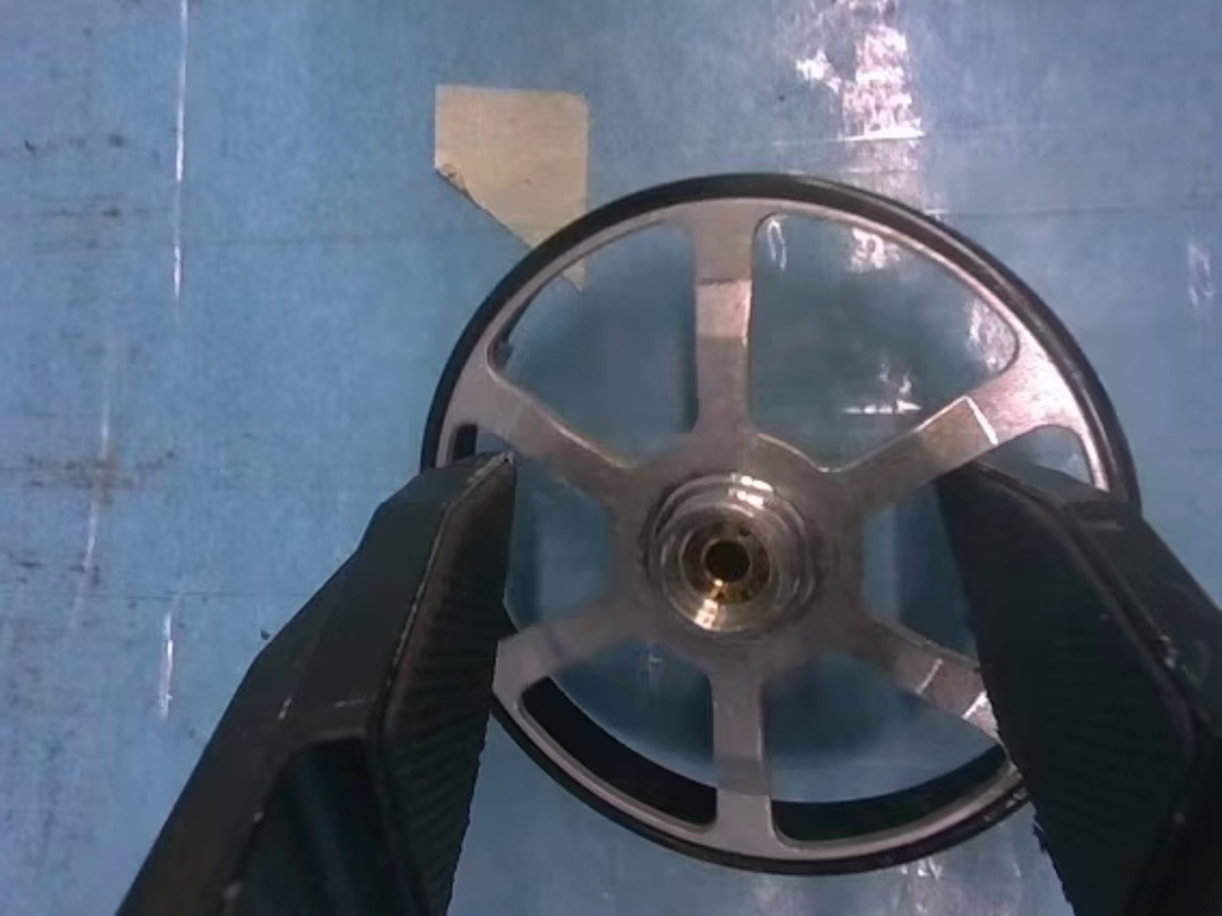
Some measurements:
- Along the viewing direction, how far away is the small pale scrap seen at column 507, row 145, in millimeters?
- Approximately 128 mm
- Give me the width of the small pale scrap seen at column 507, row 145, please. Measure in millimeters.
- Approximately 24 mm
